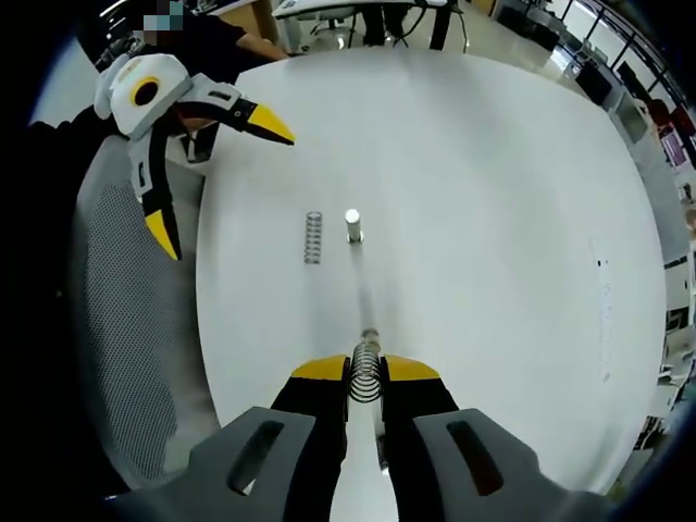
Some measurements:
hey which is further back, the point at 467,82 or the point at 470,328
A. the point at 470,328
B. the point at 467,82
B
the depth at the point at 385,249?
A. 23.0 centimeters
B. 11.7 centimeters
A
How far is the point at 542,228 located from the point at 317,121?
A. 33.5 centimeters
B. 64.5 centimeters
A
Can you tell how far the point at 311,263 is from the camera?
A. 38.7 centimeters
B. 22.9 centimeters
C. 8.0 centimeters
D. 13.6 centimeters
B
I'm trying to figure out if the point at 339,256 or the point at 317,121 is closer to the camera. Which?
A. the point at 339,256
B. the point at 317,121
A
